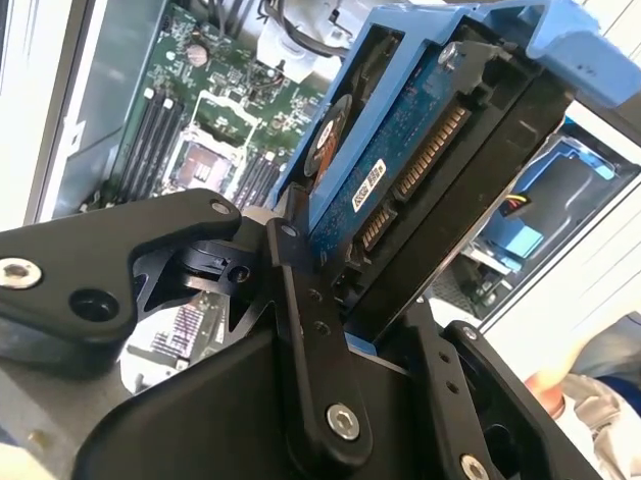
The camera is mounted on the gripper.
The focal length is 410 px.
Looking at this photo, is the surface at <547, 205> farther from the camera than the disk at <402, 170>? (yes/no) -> yes
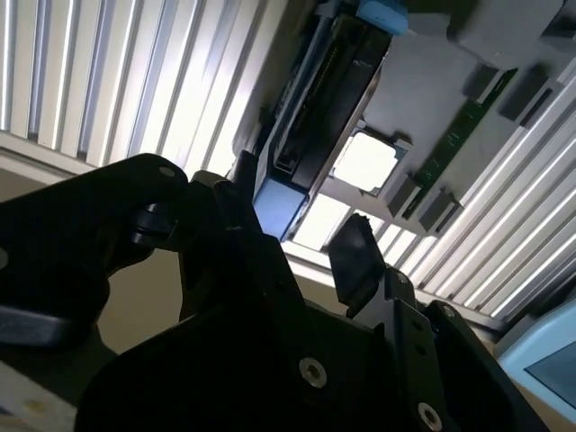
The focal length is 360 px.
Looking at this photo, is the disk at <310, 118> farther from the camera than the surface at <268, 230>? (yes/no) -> no
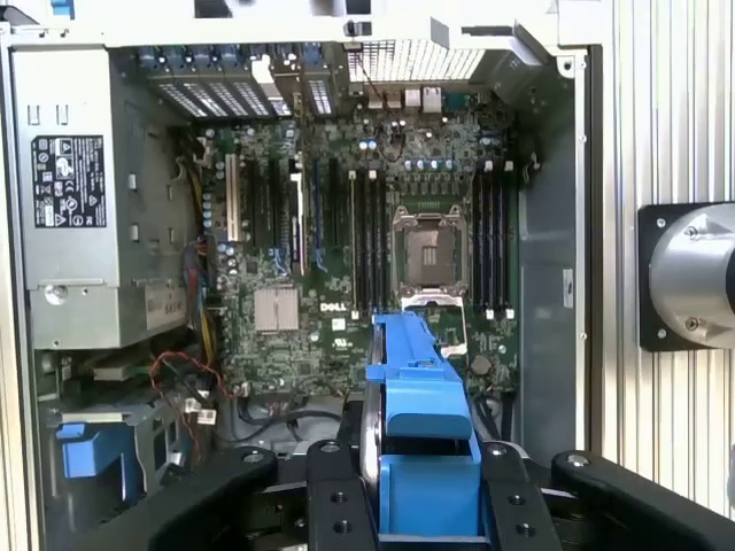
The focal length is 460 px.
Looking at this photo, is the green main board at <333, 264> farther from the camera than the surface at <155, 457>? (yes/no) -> yes
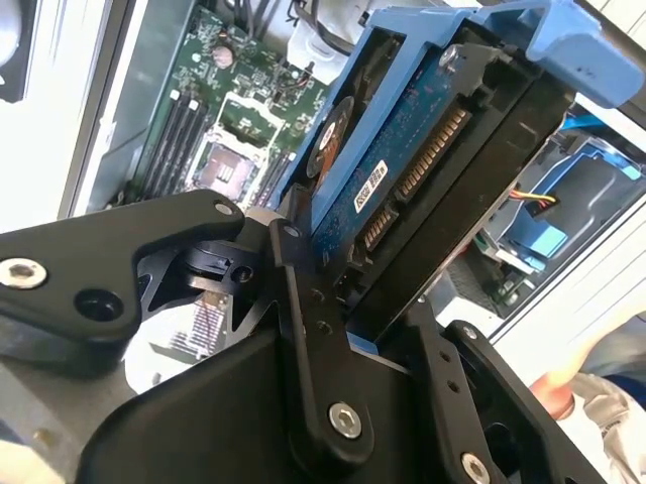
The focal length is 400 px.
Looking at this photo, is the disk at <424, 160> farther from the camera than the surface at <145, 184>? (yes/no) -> no
